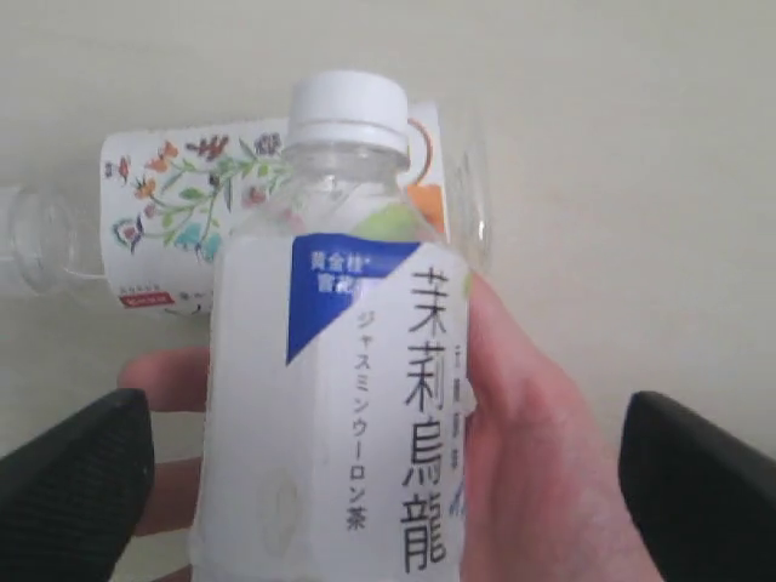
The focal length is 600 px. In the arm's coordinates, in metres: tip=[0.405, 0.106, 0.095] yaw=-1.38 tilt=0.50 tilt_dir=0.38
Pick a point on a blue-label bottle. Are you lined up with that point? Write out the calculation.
Blue-label bottle: at (353, 365)
Spot straight below the gripper: (393, 436)
Error right in the picture ≈ -0.007 m
Error up in the picture ≈ 0.013 m
Picture right, in the arm's axes = (cos(yaw), sin(yaw)) = (cos(-1.38), sin(-1.38)) = (0.190, -0.982)
Picture up, in the arm's axes = (-sin(yaw), cos(yaw)) = (0.982, 0.190)
Move = error right · picture right + error up · picture up = -0.007 · (0.190, -0.982) + 0.013 · (0.982, 0.190) = (0.011, 0.009) m
Goal = tip + move = (0.405, 0.106) + (0.011, 0.009) = (0.416, 0.115) m
Length of the move = √(0.011² + 0.009²) = 0.014 m
Lined up (within 0.02 m)? 0.014 < 0.02, so yes
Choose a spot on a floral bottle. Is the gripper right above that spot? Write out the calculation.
Floral bottle: at (183, 206)
Spot straight below the gripper: (393, 436)
Error right in the picture ≈ -0.074 m
Error up in the picture ≈ 0.062 m
Picture right, in the arm's axes = (cos(yaw), sin(yaw)) = (cos(-1.38), sin(-1.38)) = (0.190, -0.982)
Picture up, in the arm's axes = (-sin(yaw), cos(yaw)) = (0.982, 0.190)
Move = error right · picture right + error up · picture up = -0.074 · (0.190, -0.982) + 0.062 · (0.982, 0.190) = (0.047, 0.084) m
Goal = tip + move = (0.405, 0.106) + (0.047, 0.084) = (0.452, 0.190) m
Length of the move = √(0.047² + 0.084²) = 0.096 m
Lined up (within 0.02 m)? 0.096 ≥ 0.02, so no
